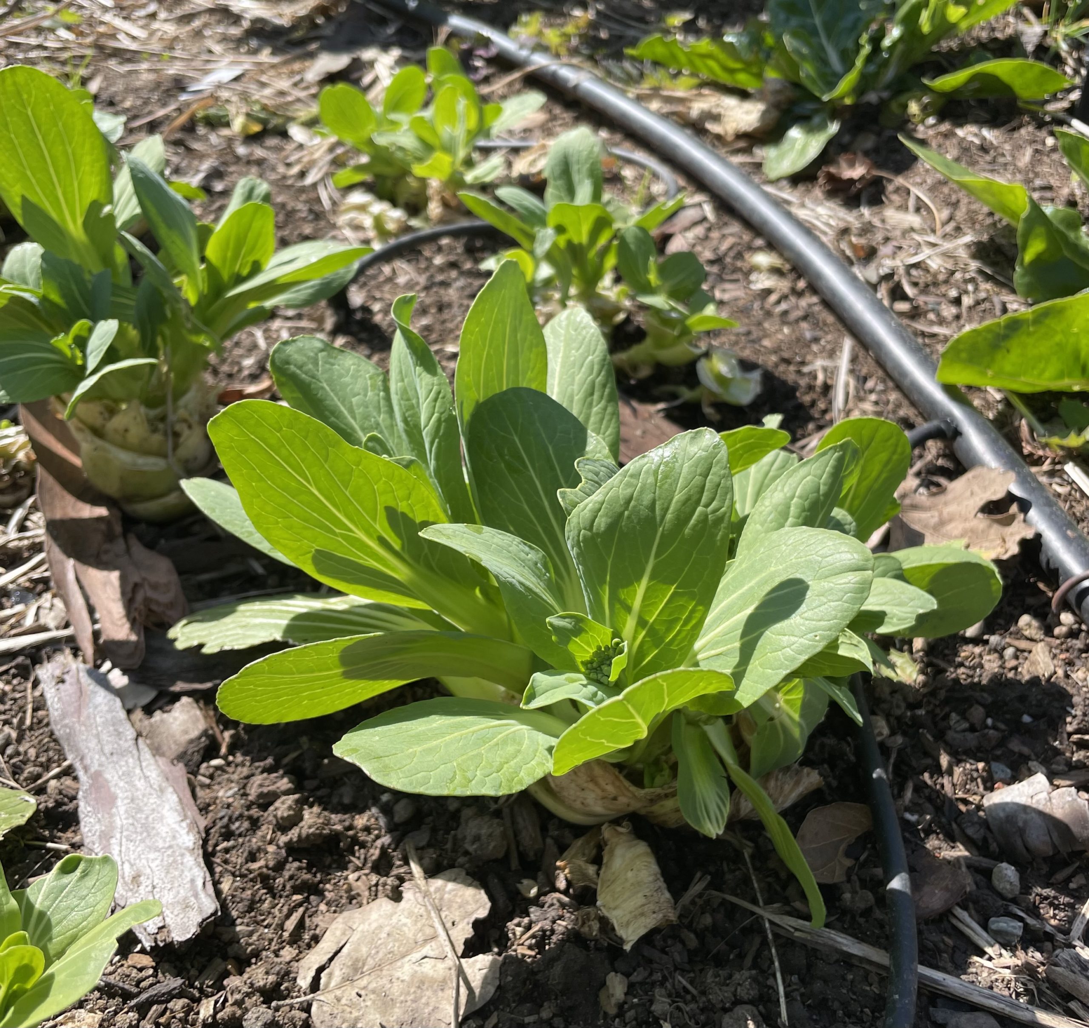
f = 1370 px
<question>Measure the straight-line distance from the bok choy plant seen at (558,575) to the dry brown leaf seen at (962,515). Answer in a sentence.</question>
<answer>The bok choy plant seen at (558,575) and the dry brown leaf seen at (962,515) are 18 cm apart.</answer>
<question>Please report the distance between the lens and the wood chip seen at (131,805). Answer in a sentence.</question>
<answer>The camera's distance to the wood chip seen at (131,805) comes out to 44 cm.</answer>
<question>Please tell me the depth of the bok choy plant seen at (558,575) as seen from the camera. Answer in a sentence.</question>
<answer>The picture puts the bok choy plant seen at (558,575) at a depth of 43 cm.</answer>
<question>Out of the clump of seedlings seen at (614,267) and the dry brown leaf seen at (962,515), which is closer in? Answer in a sentence.</question>
<answer>Out of the clump of seedlings seen at (614,267) and the dry brown leaf seen at (962,515), closest to the camera is the dry brown leaf.</answer>
<question>Which sits further from the lens, the spot at pixel (301,753) or the spot at pixel (268,12)? Answer in a sentence.</question>
<answer>Between the spot at pixel (268,12) and the spot at pixel (301,753), the one lying at greater depth is the spot at pixel (268,12).</answer>
